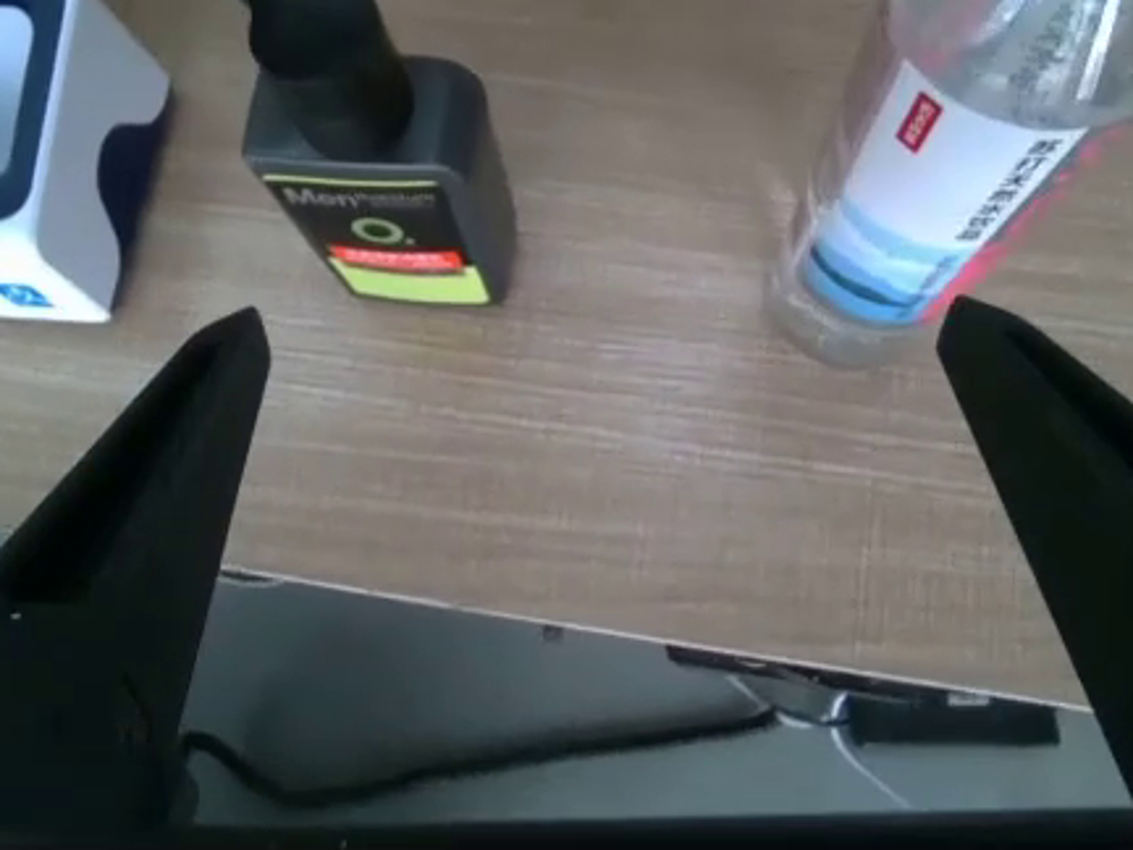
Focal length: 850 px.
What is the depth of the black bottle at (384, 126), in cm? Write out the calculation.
True size ≈ 6.7 cm
Endpoints: (246, 145), (485, 113)
Size in the image = √((485 - 246)² + (145 - 113)²) = 241 px
Distance from the camera = focal length × true size / size in the image = 850 × 6.7 / 241 = 23.6 cm
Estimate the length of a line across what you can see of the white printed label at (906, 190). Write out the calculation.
True size ≈ 3.5 cm
Endpoints: (853, 164), (993, 235)
Size in the image = √((993 - 853)² + (235 - 164)²) = 157 px
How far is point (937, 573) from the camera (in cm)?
29.2
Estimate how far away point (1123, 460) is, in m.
0.088
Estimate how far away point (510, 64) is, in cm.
36.5
